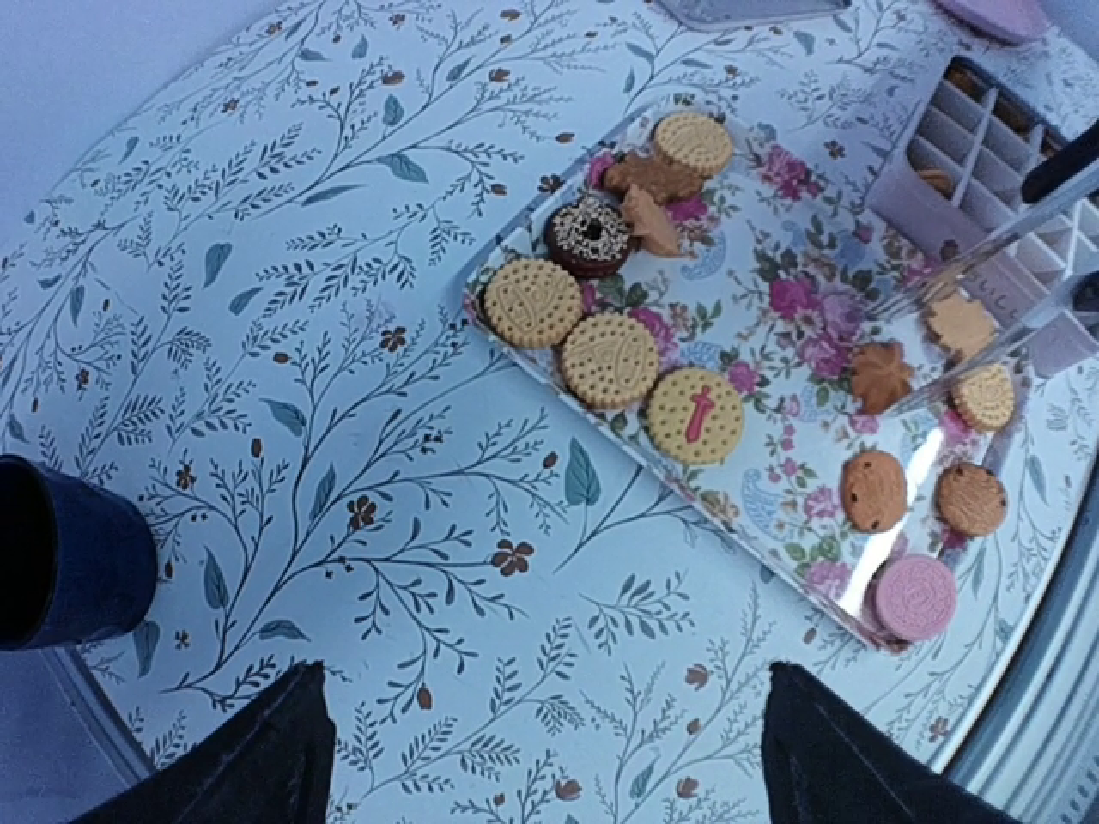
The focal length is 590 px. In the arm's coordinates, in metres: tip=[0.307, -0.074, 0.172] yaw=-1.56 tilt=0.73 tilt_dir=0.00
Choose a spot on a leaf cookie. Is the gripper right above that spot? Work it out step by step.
Leaf cookie: pixel (957, 321)
Going straight down, the gripper lands at: (545, 623)
Error right in the picture: about 0.242 m
Error up in the picture: about 0.149 m
Picture right, in the arm's axes = (cos(yaw), sin(yaw)) = (cos(-1.56), sin(-1.56)) = (0.011, -1.000)
Picture up, in the arm's axes = (-sin(yaw), cos(yaw)) = (1.000, 0.011)
Move = error right * picture right + error up * picture up = 0.242 * (0.011, -1.000) + 0.149 * (1.000, 0.011) = (0.152, -0.240) m
Goal = tip + move = (0.307, -0.074) + (0.152, -0.240) = (0.459, -0.314) m
Distance to move = sqrt(0.152^2 + (-0.240)^2) = 0.284 m
Lined up (within 0.02 m)? 0.284 >= 0.02, so no
